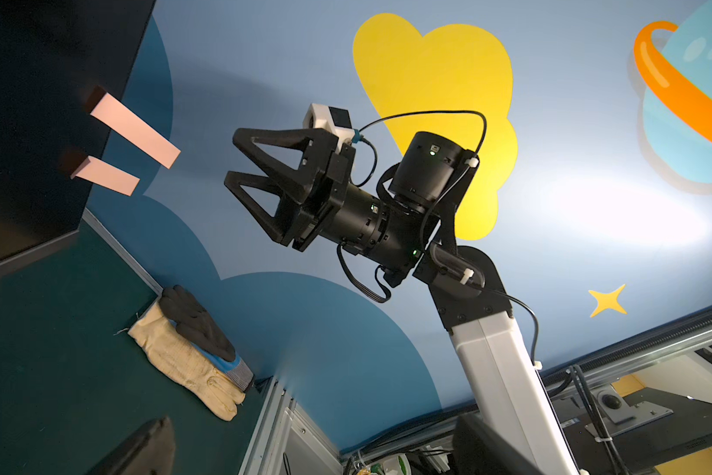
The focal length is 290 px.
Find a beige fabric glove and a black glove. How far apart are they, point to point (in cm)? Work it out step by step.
Beige fabric glove: at (175, 357), depth ≈ 51.3 cm
Black glove: at (198, 328), depth ≈ 55.6 cm
Offset in the image plane ≈ 4.4 cm
Depth offset = 55.6 − 51.3 = 4.3 cm
Distance = √(offset in the image plane² + depth offset²) = √(4.4² + 4.3²) = 6.2 cm
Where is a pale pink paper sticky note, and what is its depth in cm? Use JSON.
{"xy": [94, 171], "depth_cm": 23.4}
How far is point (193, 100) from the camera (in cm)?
47.0
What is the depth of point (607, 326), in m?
0.529
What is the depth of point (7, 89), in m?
0.143
